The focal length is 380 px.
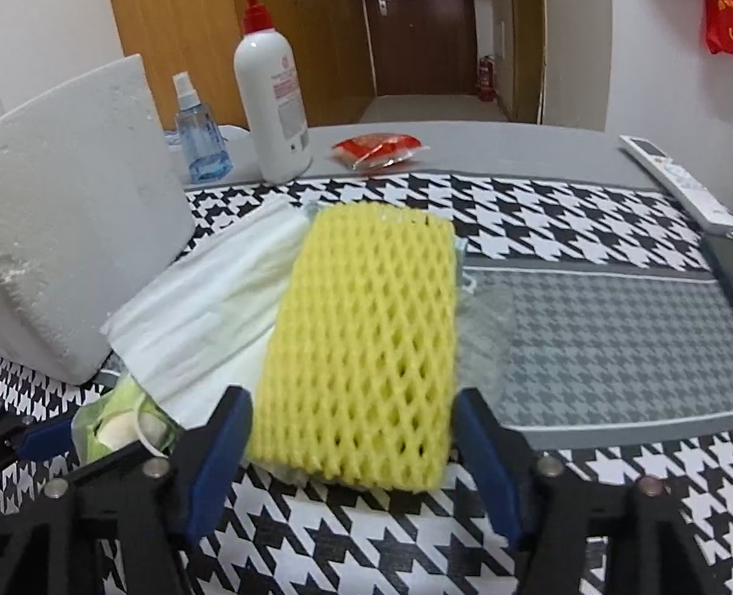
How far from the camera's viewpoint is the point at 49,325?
14.7 cm

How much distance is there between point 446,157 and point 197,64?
1339 mm

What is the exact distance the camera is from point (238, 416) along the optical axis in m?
0.102

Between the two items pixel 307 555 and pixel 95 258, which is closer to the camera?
pixel 307 555

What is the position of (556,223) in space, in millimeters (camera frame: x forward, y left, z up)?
(244, -139, 53)

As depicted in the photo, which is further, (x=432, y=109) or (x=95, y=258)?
(x=432, y=109)

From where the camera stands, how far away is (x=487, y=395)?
12.5 centimetres

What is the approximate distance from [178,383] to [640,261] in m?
0.280

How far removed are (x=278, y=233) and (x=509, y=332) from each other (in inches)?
4.60

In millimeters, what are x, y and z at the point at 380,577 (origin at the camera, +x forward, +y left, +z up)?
(105, -6, -98)

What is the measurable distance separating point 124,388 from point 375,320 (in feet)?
0.370

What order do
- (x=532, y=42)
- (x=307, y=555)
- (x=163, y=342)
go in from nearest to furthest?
(x=307, y=555) → (x=163, y=342) → (x=532, y=42)

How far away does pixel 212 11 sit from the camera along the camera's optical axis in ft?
3.242

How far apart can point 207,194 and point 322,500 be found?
1.059 ft

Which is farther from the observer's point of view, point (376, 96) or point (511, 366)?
point (376, 96)

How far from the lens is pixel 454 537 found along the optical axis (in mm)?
112

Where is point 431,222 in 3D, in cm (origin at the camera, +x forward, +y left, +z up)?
(15.8, -2.8, 3.3)

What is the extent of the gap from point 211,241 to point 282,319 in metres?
0.062

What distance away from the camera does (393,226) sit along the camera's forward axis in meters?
0.157

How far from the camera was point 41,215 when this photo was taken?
13.7cm

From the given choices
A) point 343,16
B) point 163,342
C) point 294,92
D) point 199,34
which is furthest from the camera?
point 343,16

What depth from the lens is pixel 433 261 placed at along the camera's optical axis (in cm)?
14.5

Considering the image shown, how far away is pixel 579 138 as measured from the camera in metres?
0.369
